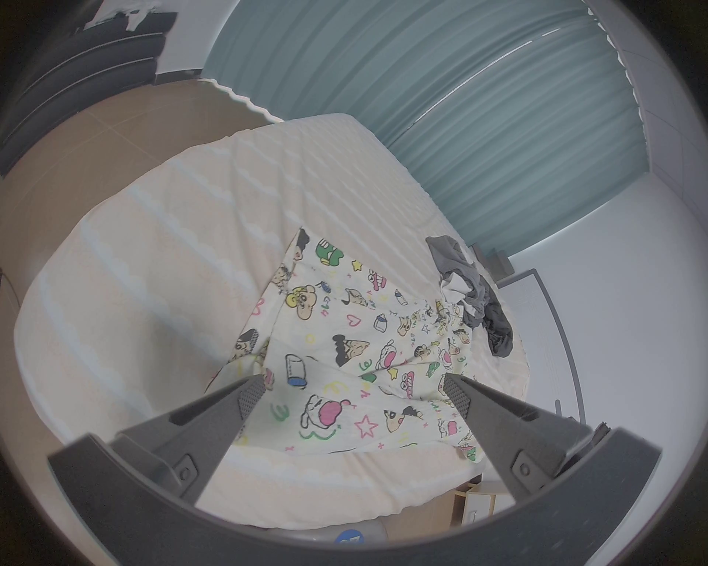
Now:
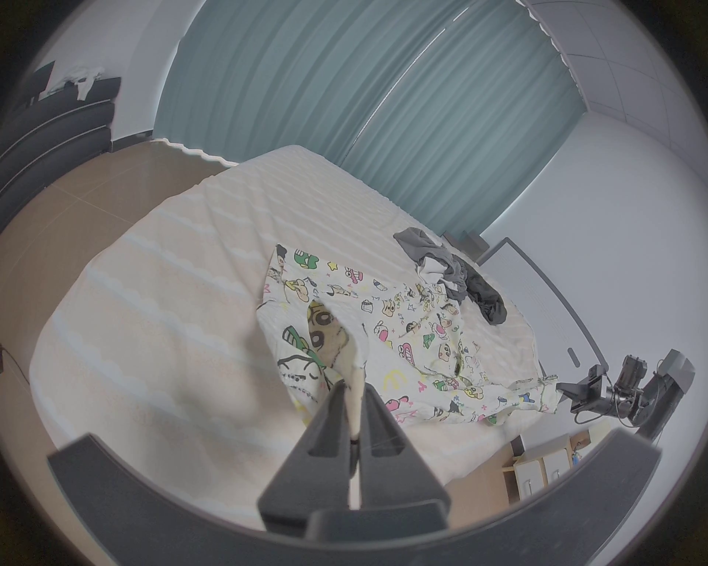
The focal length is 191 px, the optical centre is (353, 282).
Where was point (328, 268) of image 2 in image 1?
[350, 267]
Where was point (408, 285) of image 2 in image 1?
[429, 301]
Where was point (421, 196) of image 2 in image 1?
[460, 200]
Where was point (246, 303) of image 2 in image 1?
[249, 299]
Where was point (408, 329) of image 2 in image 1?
[416, 354]
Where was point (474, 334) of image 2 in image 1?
[476, 366]
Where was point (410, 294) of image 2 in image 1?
[429, 312]
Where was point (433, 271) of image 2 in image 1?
[457, 290]
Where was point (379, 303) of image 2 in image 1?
[395, 320]
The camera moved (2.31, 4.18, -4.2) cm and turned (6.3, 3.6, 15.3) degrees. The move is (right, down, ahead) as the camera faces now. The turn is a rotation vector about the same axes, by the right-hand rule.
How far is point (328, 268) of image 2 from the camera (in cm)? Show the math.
Match in image 1: (350, 267)
Lens distortion: small
Corrected for the turn = (350, 267) rotated by (-6.3, -3.6, -15.3) degrees = (337, 291)
Shift in y = 291 - 268 = 23 px
Pixels from centre = 291 - 282 = 9 px
Depth = (focal length × move down - pixels from centre × move ahead) / shift = (191 × 4.18 - 9 × (-4.2)) / 23 = (798.38 - (-37.8)) / 23 = 836.18 / 23 = 36.4 cm
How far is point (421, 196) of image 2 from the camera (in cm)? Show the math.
Match in image 1: (460, 200)
Lens distortion: too large to triangulate
Depth by eye ≈ 155.3 cm
